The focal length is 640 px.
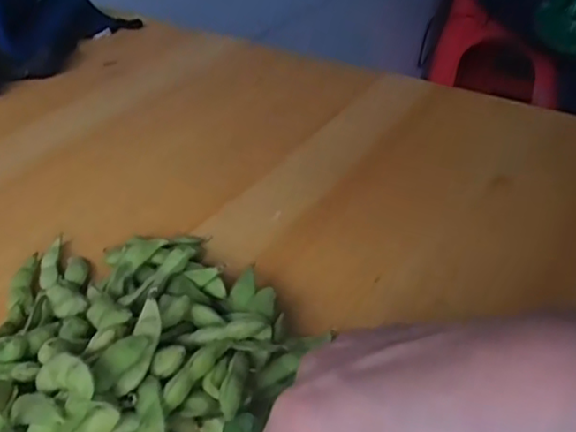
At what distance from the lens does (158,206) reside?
1.379 ft

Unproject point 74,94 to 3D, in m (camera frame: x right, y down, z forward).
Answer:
(-0.191, -0.109, 0.561)

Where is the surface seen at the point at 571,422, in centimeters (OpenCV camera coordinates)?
(7.4, 5.4, 17.4)

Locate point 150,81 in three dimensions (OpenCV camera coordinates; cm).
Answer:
(-12.5, -12.2, 57.0)

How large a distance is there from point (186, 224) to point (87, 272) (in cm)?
7.5

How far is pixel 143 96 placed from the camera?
21.84 inches

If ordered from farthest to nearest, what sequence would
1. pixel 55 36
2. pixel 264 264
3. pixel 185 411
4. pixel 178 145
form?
pixel 55 36 → pixel 178 145 → pixel 264 264 → pixel 185 411

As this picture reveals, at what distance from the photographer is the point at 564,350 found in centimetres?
18.2

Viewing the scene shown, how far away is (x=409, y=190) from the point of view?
442mm

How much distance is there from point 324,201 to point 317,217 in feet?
0.069

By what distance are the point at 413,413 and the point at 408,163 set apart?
1.033 feet

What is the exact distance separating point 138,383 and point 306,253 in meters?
0.149

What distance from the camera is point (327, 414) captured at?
0.629 ft

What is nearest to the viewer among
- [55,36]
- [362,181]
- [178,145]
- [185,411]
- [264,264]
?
[185,411]

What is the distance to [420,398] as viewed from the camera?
0.182 meters

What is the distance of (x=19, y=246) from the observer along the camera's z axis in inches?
15.70

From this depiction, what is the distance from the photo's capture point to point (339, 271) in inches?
14.58

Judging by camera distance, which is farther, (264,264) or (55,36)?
(55,36)

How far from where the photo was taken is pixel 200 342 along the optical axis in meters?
0.283

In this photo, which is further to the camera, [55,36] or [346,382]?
[55,36]

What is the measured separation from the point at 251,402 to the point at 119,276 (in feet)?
0.370

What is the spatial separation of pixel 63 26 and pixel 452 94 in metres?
0.386

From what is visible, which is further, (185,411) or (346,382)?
(185,411)
